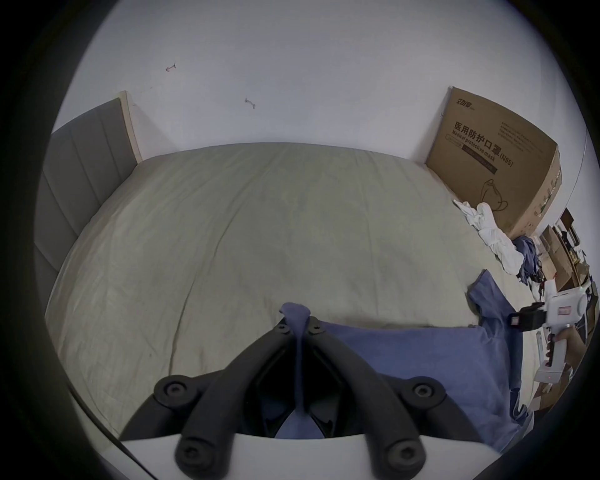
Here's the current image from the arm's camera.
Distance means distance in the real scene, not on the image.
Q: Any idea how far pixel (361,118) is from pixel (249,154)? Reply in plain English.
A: Somewhere around 498 millimetres.
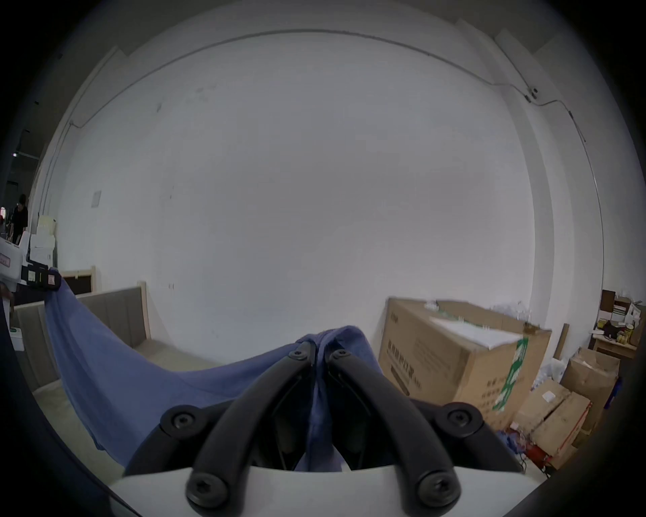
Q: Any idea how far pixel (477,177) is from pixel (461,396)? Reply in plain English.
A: Somewhere around 1252 millimetres.
